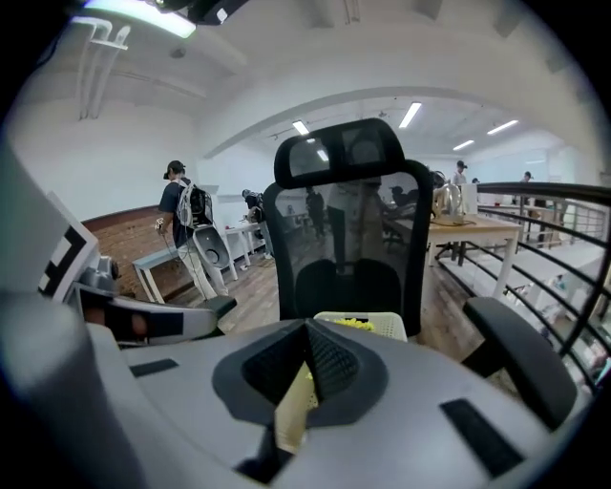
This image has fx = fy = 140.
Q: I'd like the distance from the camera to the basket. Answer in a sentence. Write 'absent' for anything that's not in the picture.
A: The camera sees the basket at a depth of 36.4 cm.
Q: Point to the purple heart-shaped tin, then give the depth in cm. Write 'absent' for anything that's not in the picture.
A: absent
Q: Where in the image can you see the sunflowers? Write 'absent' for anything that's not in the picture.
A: absent
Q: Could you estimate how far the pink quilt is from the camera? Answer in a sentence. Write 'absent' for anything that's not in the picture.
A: absent
